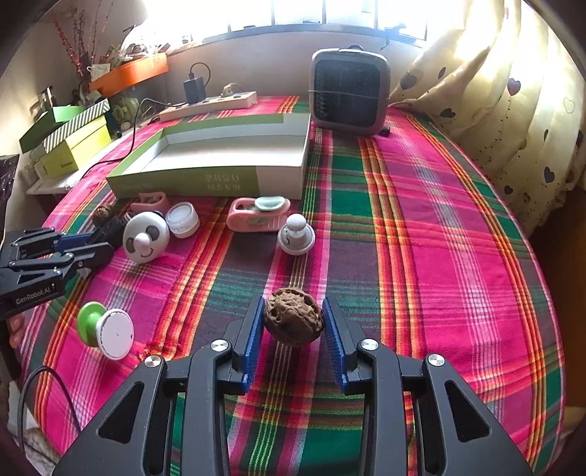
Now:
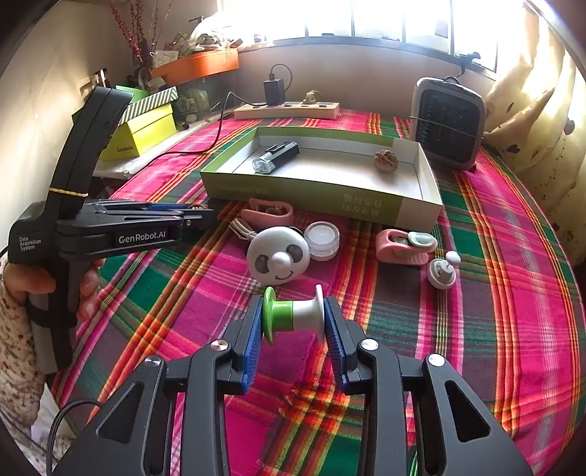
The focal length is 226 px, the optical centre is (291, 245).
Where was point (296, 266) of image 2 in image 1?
[155, 244]
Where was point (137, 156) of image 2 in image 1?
[77, 169]
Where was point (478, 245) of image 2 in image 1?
[367, 204]
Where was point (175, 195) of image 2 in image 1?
[96, 201]
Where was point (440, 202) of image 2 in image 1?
[300, 164]
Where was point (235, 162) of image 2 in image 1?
[141, 163]
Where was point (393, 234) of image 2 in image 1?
[243, 203]
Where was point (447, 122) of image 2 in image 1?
[344, 89]
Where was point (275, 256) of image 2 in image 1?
[136, 237]
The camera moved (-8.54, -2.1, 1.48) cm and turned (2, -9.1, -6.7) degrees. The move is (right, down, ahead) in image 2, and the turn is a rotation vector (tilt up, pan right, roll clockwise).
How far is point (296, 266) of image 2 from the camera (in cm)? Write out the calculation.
Match in image 1: (155, 244)
Lens distortion: too large to triangulate
Depth ≈ 15.6 cm
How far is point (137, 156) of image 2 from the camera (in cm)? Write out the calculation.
Match in image 1: (77, 169)
Lens distortion: too large to triangulate
Depth ≈ 42.5 cm
